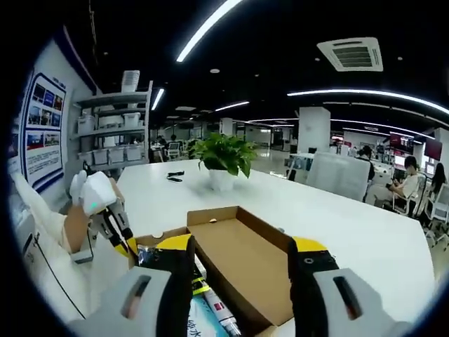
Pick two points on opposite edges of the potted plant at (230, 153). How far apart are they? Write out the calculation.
Physical span ≈ 25.4 cm
Endpoints: (208, 169), (248, 142)
Apparent span = √((248 - 208)² + (169 - 142)²) = 48 px
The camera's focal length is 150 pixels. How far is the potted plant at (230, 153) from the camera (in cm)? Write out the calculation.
Distance from the camera = focal length · physical span / apparent span = 150 · 25.4 / 48 = 79.4 cm
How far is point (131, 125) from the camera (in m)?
1.884
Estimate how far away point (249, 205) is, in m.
0.672
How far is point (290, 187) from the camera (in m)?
0.922
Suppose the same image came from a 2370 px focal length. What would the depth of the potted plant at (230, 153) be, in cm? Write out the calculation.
Distance from the camera = focal length · physical span / apparent span = 2370 · 25.4 / 48 = 1254.1 cm
